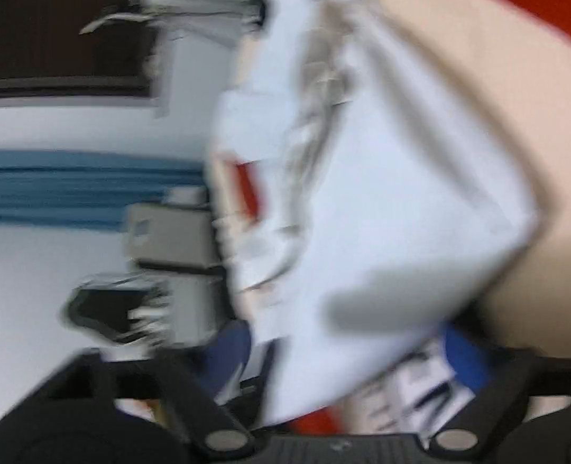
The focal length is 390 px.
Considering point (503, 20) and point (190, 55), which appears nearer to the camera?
point (503, 20)

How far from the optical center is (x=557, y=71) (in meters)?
0.108

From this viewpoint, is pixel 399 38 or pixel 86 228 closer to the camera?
pixel 399 38

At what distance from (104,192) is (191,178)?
19.54 inches

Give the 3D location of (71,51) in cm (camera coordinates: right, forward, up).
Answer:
(-108.7, 157.5, 87.1)

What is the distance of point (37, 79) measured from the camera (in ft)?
5.294

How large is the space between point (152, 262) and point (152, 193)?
68.6 cm

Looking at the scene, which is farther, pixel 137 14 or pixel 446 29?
pixel 137 14

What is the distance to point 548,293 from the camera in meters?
0.116

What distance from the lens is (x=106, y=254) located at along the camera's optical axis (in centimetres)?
202.9

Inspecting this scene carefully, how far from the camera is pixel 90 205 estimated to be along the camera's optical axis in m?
1.993

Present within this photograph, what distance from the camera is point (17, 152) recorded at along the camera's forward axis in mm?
1741

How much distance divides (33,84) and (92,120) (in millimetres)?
416

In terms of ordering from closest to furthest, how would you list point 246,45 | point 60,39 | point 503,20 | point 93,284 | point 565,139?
point 565,139 < point 503,20 < point 246,45 < point 60,39 < point 93,284

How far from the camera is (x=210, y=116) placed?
1.872m

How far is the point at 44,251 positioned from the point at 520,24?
92.27 inches

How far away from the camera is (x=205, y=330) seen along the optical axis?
1.494 meters

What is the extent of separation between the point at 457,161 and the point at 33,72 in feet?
7.033

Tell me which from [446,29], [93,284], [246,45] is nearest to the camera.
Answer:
[446,29]

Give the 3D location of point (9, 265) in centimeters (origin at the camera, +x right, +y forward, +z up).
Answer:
(-157.7, 180.3, -17.7)

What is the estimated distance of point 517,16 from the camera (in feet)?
0.398

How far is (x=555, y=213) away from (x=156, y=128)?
2001 mm

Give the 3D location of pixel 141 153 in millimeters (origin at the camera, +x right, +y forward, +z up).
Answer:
(-778, 1975, 414)
